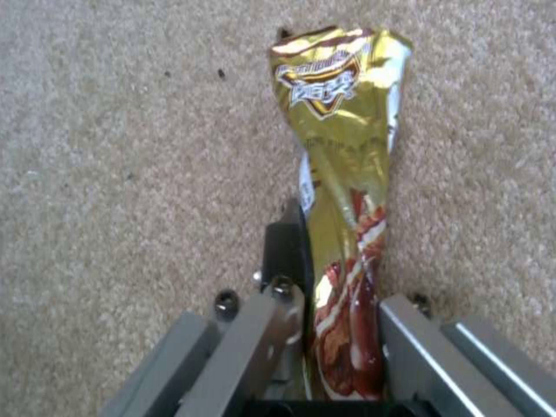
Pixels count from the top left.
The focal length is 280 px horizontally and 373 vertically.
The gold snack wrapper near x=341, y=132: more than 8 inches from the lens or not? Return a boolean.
false
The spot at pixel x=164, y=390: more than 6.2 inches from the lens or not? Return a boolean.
false
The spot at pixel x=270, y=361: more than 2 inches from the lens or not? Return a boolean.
true
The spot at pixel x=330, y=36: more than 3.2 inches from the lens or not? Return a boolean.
true
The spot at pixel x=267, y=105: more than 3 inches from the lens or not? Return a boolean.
true
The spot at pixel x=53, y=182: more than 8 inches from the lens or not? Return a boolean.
false
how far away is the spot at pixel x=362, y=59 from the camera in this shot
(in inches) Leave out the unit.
4.5
